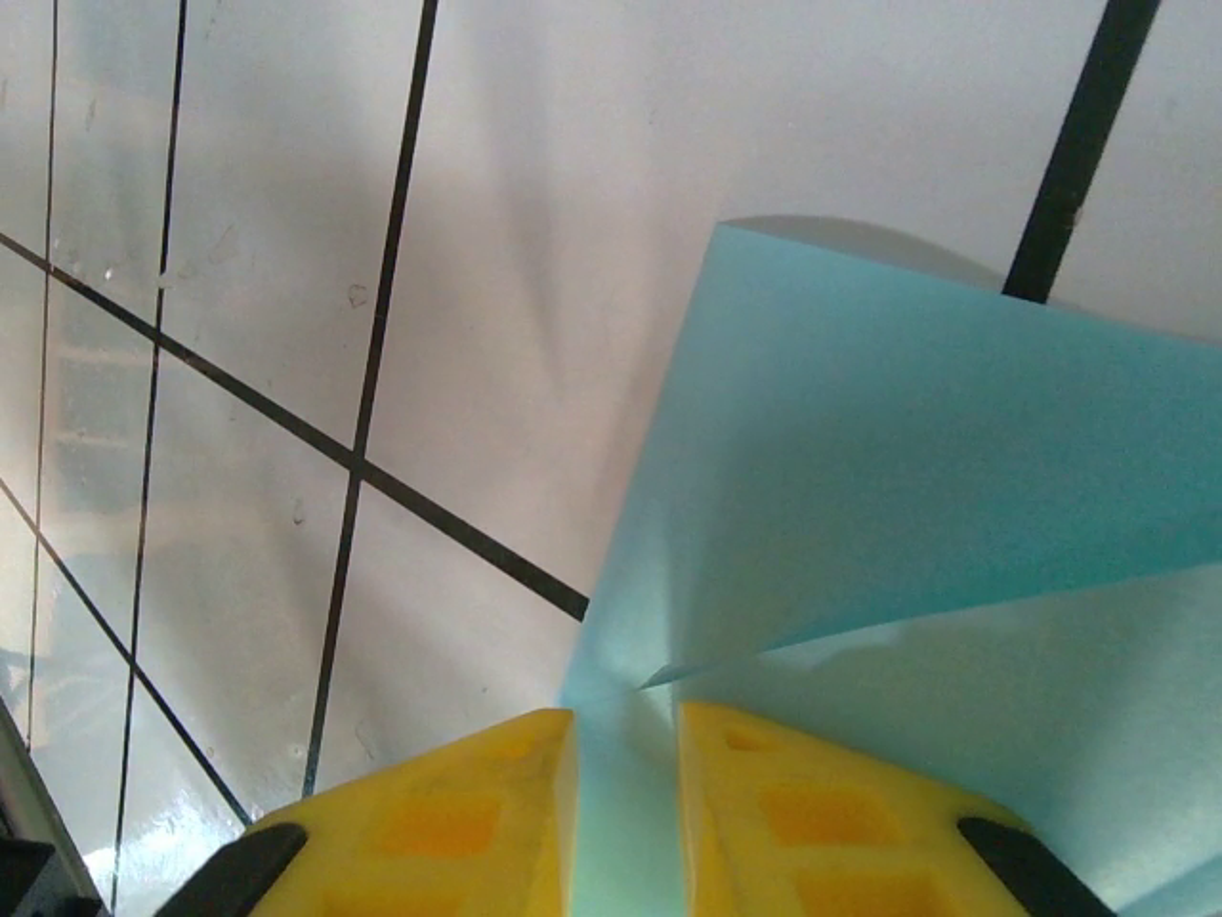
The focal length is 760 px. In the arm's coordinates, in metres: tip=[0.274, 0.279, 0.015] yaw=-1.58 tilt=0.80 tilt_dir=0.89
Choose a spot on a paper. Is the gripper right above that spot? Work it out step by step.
Paper: pixel (917, 440)
Going straight down, the gripper lands at: (655, 731)
Gap right in the picture: about 0.035 m
Gap up in the picture: about 0.037 m
Picture right, in the arm's axes = (cos(yaw), sin(yaw)) = (cos(-1.58), sin(-1.58)) = (-0.009, -1.000)
Picture up, in the arm's axes = (-sin(yaw), cos(yaw)) = (1.000, -0.009)
Move = gap right * picture right + gap up * picture up = 0.035 * (-0.009, -1.000) + 0.037 * (1.000, -0.009) = (0.037, -0.035) m
New position = tip + move = (0.274, 0.279) + (0.037, -0.035) = (0.311, 0.244) m
Distance to move = sqrt(0.037^2 + (-0.035)^2) = 0.051 m
Lined up (within 0.02 m)? 0.051 >= 0.02, so no
